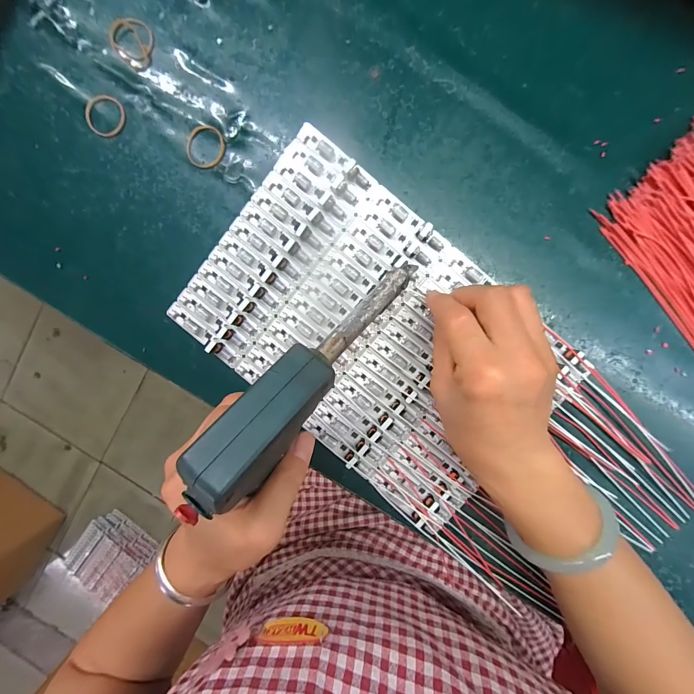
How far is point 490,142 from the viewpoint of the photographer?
9.81 inches

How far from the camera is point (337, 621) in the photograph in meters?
0.211

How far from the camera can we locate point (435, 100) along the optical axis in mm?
247

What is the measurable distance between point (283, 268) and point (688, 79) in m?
0.324

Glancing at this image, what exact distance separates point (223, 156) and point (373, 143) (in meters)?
0.120

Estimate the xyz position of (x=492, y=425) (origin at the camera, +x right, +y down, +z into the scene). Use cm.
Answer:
(8.4, 4.6, 19.0)

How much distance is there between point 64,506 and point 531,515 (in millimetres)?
1649

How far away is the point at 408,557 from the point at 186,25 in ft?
1.643

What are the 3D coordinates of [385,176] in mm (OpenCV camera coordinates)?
(30, -133, 256)

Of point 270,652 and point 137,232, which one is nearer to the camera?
point 270,652

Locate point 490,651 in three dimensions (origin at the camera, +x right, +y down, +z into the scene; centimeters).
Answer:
(9.2, 19.5, 21.0)

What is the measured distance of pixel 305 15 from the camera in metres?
0.249

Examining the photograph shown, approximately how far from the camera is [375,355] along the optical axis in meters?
0.274

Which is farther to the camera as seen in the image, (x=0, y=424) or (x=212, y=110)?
(x=0, y=424)

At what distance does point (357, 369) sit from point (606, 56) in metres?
0.292

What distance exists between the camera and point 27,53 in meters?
0.266

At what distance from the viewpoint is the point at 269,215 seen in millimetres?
266

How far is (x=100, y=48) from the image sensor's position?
26.1 centimetres

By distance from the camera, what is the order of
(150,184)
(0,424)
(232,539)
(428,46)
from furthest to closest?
(0,424) > (150,184) > (428,46) > (232,539)

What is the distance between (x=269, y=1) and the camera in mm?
250

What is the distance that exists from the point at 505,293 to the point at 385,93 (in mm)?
181

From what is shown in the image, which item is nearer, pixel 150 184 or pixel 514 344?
pixel 514 344

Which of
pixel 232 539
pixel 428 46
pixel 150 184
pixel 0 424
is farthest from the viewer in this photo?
pixel 0 424
